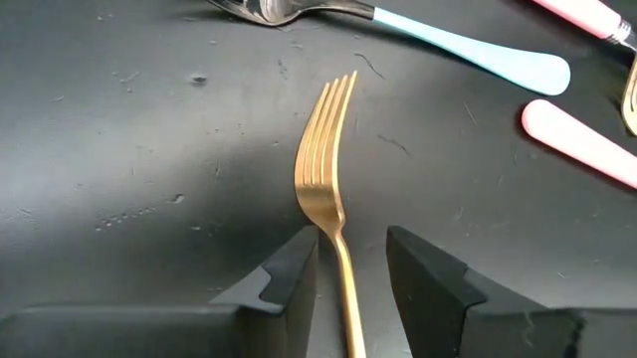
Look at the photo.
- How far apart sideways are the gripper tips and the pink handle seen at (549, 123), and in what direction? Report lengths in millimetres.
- Right: 98 mm.
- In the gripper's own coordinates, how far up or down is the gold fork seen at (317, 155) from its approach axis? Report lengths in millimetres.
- Up: 22 mm.
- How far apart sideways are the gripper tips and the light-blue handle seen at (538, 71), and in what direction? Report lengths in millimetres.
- Right: 94 mm.
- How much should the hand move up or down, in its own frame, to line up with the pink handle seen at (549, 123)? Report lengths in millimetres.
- Up: 30 mm.
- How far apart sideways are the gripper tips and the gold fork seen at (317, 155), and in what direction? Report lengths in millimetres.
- Left: 12 mm.
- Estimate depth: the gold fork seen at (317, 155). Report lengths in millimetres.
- About 127 mm.
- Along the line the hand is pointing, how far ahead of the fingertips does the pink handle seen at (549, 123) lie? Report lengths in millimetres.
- About 56 mm.
